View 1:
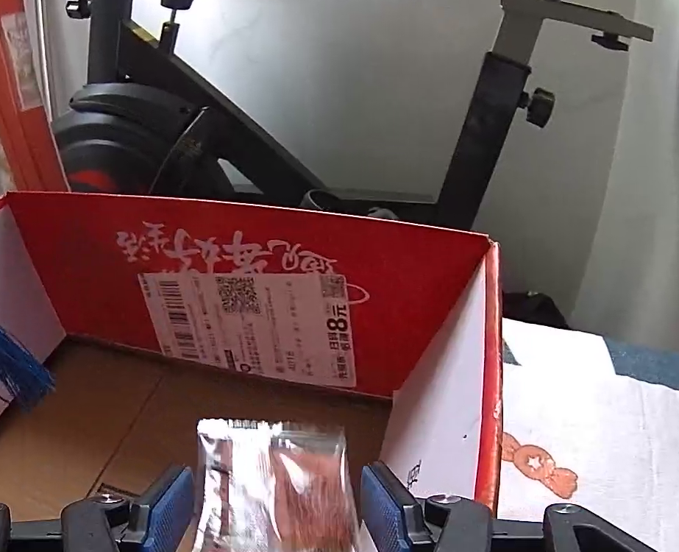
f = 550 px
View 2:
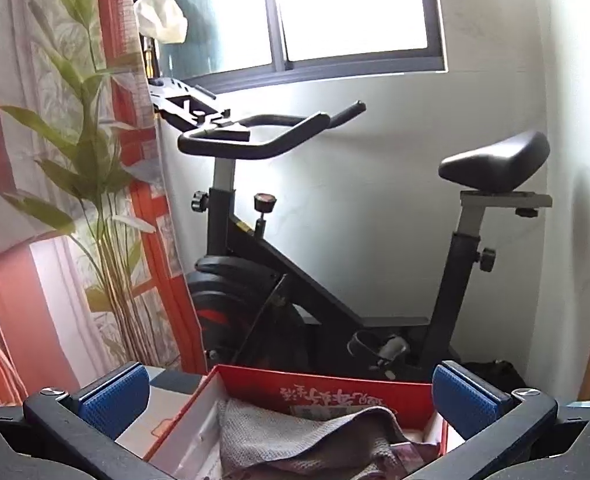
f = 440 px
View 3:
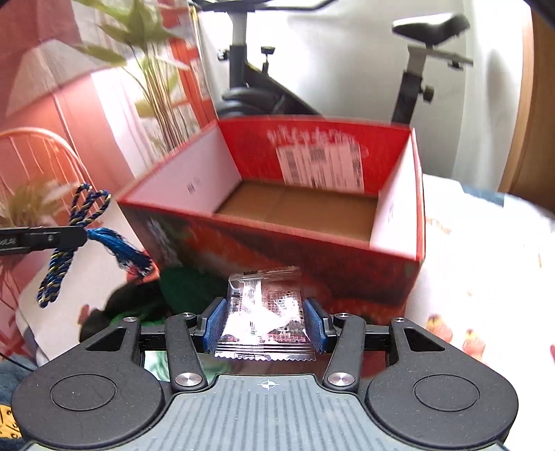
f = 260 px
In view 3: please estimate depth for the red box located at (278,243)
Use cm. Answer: Approximately 18.1 centimeters.
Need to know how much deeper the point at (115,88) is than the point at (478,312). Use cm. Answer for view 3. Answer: Approximately 25.2 centimeters.
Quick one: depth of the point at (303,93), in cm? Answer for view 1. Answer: Approximately 101.0 centimeters.
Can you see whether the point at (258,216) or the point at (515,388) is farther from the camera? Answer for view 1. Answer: The point at (515,388).
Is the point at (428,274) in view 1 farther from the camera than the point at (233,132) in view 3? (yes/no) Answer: No.
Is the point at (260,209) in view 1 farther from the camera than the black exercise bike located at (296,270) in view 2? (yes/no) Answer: No.
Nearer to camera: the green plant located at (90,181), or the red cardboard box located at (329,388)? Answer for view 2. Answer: The red cardboard box.
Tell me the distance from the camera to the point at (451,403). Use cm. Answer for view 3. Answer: Approximately 4.3 centimeters.
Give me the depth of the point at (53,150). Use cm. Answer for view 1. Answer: Approximately 72.1 centimeters.
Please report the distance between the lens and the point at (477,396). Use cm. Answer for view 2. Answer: Approximately 10.6 centimeters.
